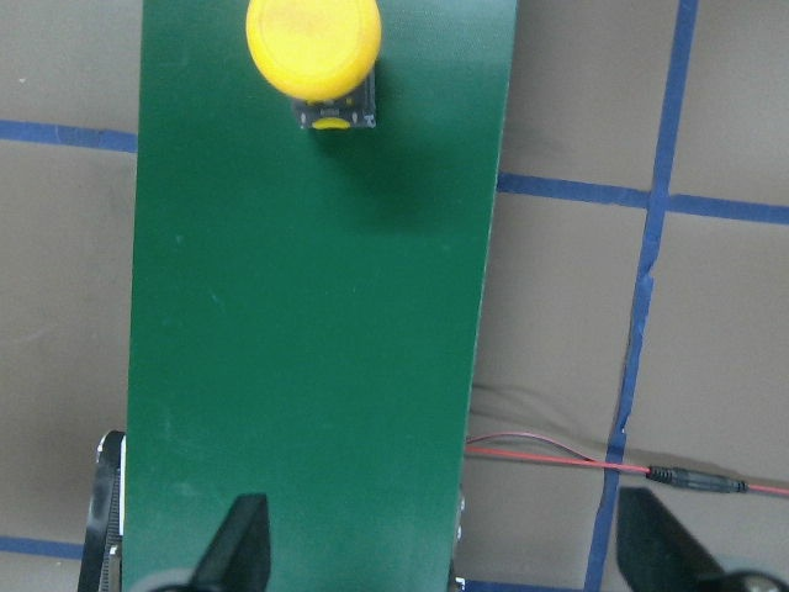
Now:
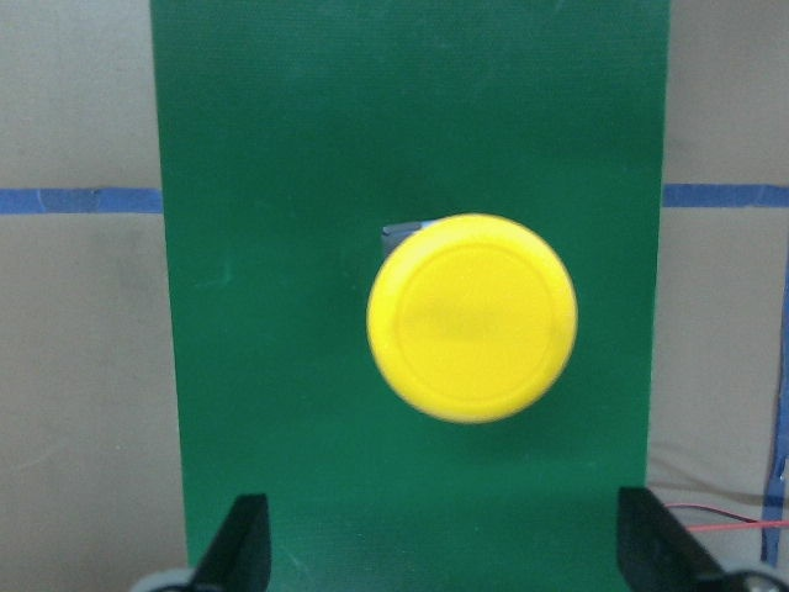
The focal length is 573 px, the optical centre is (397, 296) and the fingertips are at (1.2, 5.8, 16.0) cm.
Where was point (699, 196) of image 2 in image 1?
[571, 191]
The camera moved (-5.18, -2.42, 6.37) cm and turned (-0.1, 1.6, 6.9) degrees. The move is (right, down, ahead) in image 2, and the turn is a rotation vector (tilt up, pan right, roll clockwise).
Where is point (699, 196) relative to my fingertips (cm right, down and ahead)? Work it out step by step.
Same point in image 1: (571, 191)
Lens distortion: small
Corrected for the turn = (571, 191) rotated by (0.1, -1.6, -6.9) degrees = (540, 172)
Shift in x = 540 − 699 = -159 px
Pixels from centre = 540 − 397 = 143 px
Depth = (focal length × move right − pixels from centre × move ahead) ÷ shift = (573 × (-5.18) − 143 × 6.37) ÷ (-159) = (-2968.14 − 910.91) ÷ (-159) = -3879.05 ÷ (-159) = 24.4 cm
Right of the camera = (x − centre x) × depth ÷ focal length = (699 − 397) × 24.4 ÷ 573 = 12.9 cm
Down from the camera = (y − centre y) × depth ÷ focal length = (196 − 296) × 24.4 ÷ 573 = -4.3 cm
From the fingertips = (right, down, depth) − fingertips = (12.9, -4.3, 24.4) − (1.2, 5.8, 16.0) = (11.7, -10.1, 8.4) cm
Between the fingers? no
